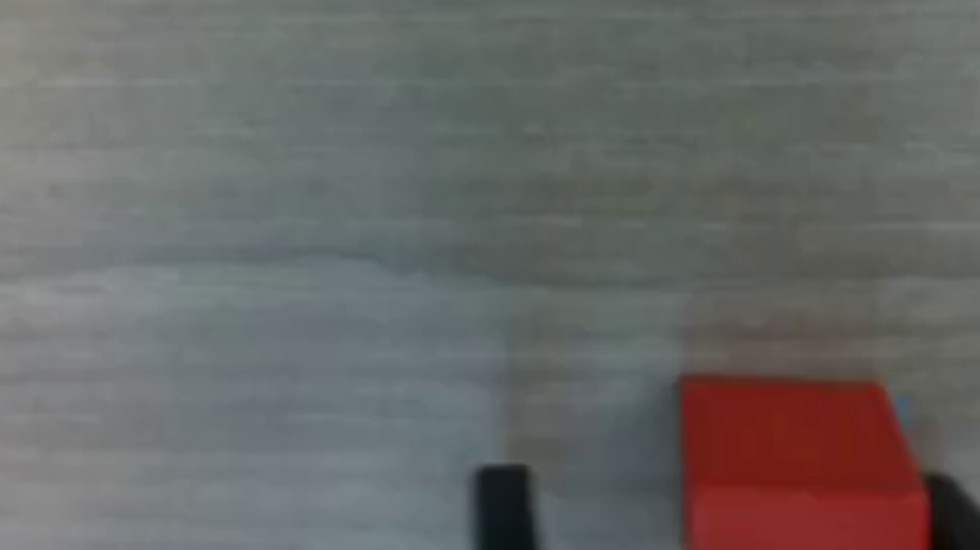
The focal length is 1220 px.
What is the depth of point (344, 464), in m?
0.171
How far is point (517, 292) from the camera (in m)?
0.160
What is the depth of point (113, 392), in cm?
17.3
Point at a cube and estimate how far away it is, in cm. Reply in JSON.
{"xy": [804, 496], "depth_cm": 13.5}
